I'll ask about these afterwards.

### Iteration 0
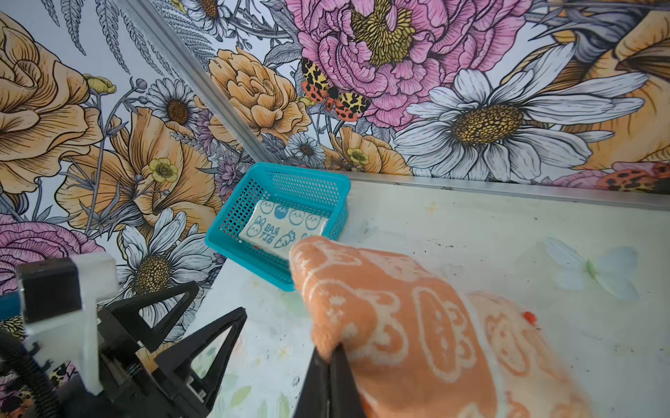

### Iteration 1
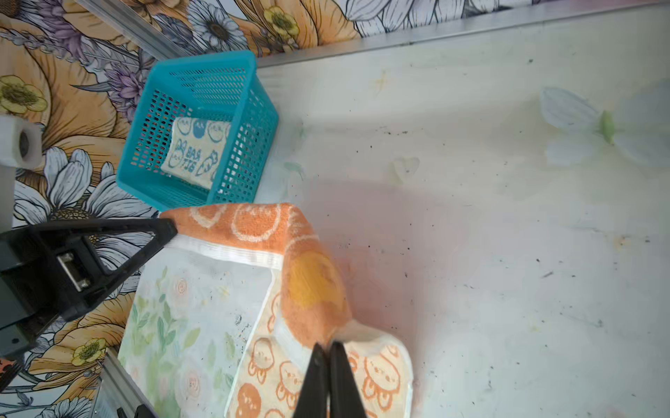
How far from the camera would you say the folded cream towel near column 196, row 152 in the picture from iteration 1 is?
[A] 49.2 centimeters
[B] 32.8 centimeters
[A]
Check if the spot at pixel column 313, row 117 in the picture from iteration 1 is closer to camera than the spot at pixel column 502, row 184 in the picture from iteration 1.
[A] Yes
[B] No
[B]
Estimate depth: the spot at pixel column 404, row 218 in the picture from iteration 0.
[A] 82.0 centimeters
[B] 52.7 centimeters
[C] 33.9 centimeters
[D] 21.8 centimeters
[B]
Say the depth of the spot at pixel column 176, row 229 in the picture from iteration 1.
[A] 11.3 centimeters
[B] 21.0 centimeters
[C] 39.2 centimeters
[B]
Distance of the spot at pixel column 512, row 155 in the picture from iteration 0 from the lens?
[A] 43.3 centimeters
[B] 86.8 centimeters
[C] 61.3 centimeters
[A]
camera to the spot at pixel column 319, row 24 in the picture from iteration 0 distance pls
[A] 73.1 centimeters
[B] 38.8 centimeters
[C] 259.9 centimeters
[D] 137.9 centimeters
[B]
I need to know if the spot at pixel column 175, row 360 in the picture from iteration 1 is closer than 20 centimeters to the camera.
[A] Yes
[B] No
[B]
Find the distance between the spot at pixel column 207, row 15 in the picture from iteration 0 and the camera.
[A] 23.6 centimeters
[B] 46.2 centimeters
[B]
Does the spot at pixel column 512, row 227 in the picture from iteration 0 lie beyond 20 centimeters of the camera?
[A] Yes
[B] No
[A]
